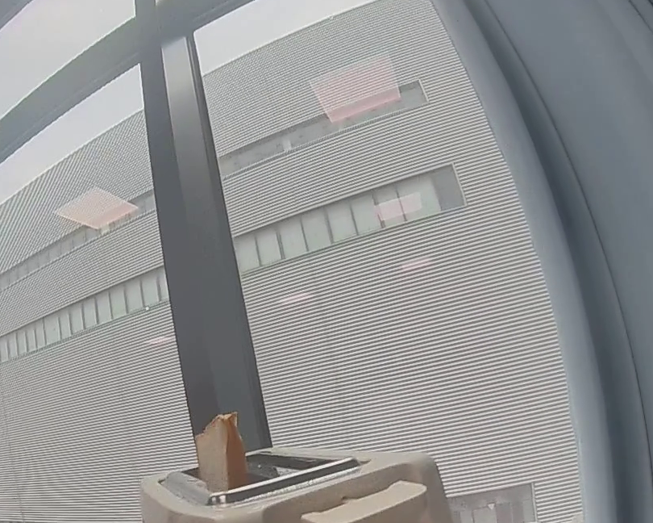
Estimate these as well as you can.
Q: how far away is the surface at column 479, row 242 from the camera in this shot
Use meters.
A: 0.685 meters
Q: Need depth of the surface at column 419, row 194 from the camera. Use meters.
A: 0.734 meters
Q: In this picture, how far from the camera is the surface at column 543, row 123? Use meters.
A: 0.502 meters
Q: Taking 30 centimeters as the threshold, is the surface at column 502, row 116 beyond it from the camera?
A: yes
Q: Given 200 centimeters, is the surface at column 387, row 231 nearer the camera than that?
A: yes
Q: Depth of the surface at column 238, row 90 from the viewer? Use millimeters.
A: 926 millimeters
